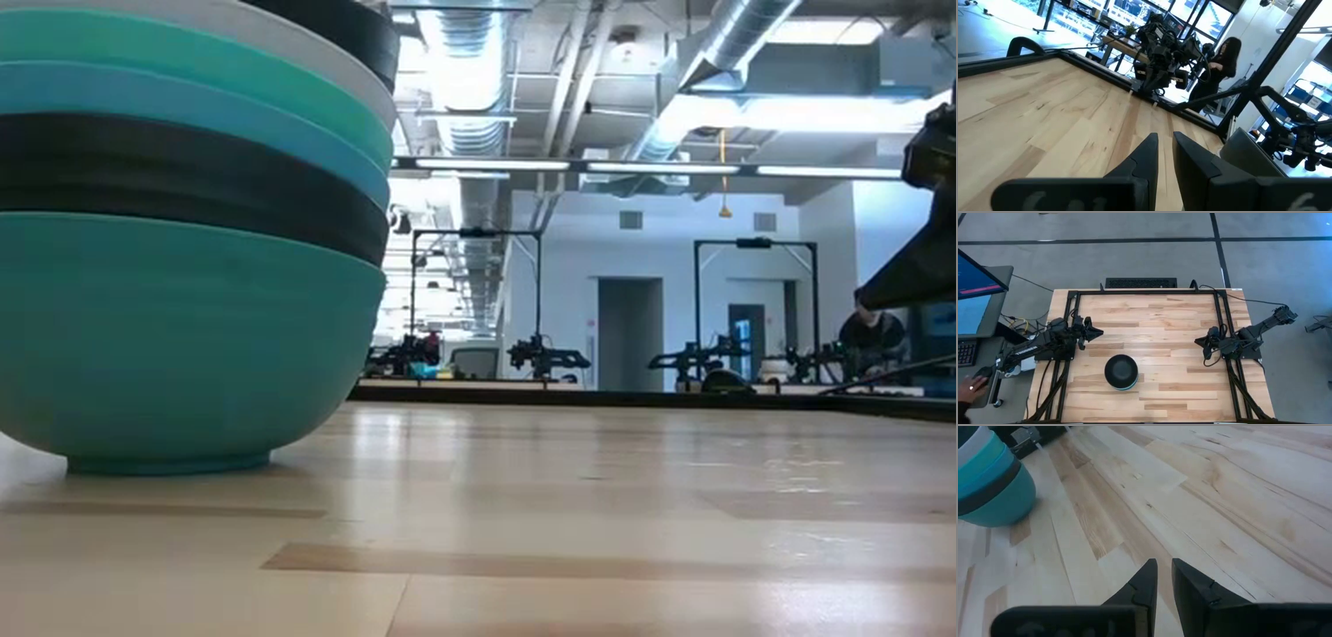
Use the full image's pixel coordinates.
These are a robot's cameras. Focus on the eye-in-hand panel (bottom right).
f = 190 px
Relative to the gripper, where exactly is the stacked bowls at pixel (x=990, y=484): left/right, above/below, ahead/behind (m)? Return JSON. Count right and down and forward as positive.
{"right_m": -0.258, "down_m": -0.021, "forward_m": 0.210}
